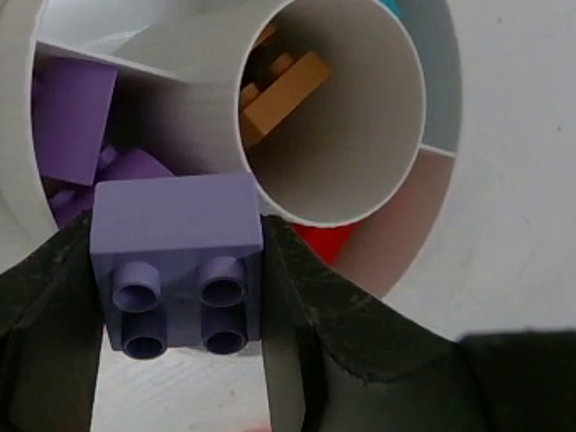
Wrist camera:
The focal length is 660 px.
Which is nearer to us in this shot, the spot at pixel 135,210 or the spot at pixel 56,193? The spot at pixel 135,210
Which is nearer to us in this shot, the spot at pixel 456,196 or the spot at pixel 63,5? The spot at pixel 63,5
Which is nearer to us in this shot, the spot at pixel 210,167 or the spot at pixel 441,260? The spot at pixel 210,167
From the camera's point of view, is the spot at pixel 331,157 more than 10 centimetres away? (yes/no) Yes
Estimate the real-world distance between the spot at pixel 456,196 and the spot at pixel 63,5. Round it. 23 centimetres
